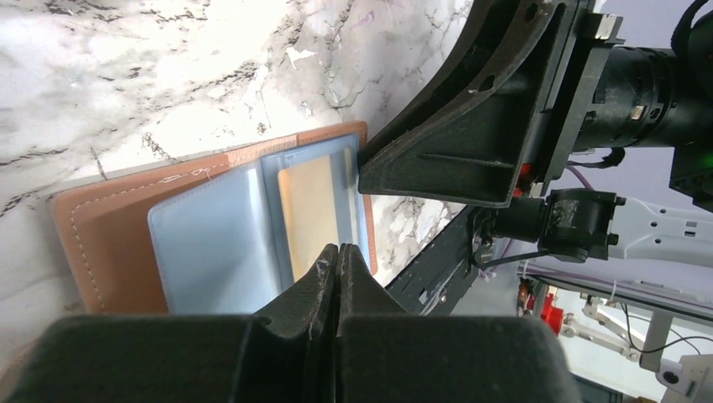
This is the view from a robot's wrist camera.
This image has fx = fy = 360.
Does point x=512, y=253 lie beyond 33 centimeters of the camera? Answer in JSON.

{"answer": true}

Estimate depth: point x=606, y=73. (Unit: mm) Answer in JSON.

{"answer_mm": 180}

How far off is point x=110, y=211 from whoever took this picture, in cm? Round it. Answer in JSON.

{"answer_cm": 11}

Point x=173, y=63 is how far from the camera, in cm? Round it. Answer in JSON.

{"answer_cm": 12}

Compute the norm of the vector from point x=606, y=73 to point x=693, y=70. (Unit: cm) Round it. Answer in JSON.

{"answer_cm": 4}

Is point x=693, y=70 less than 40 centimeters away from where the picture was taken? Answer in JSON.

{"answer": true}

